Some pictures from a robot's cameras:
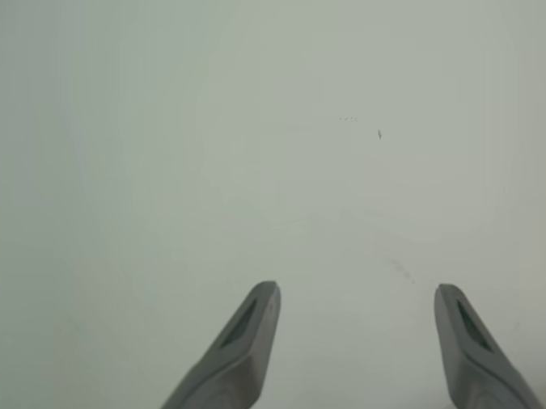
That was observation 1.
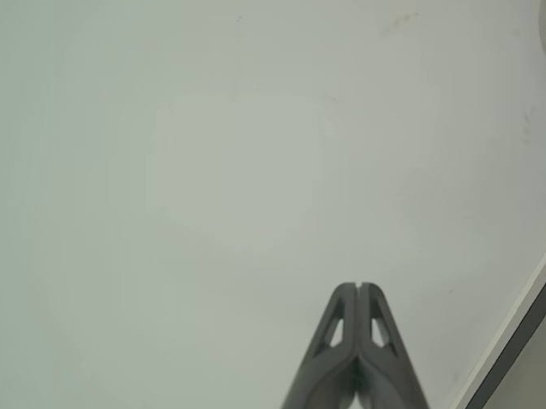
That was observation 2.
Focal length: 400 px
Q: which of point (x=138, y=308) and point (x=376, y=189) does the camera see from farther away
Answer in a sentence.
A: Out of point (x=138, y=308) and point (x=376, y=189), the one further from the camera is point (x=138, y=308).
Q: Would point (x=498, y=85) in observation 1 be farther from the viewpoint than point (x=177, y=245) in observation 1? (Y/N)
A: N
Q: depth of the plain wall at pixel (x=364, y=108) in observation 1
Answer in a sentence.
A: The z-distance from the camera to the plain wall at pixel (x=364, y=108) in observation 1 is 436 mm.
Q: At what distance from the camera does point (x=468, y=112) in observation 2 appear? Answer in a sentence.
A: Measured from the camera, point (x=468, y=112) in observation 2 is 430 mm away.
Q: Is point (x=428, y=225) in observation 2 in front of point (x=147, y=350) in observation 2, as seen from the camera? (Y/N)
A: Y
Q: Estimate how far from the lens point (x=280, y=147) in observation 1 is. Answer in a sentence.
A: The image puts point (x=280, y=147) in observation 1 at a depth of 459 mm.
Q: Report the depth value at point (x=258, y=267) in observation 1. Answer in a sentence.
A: The image puts point (x=258, y=267) in observation 1 at a depth of 493 mm.
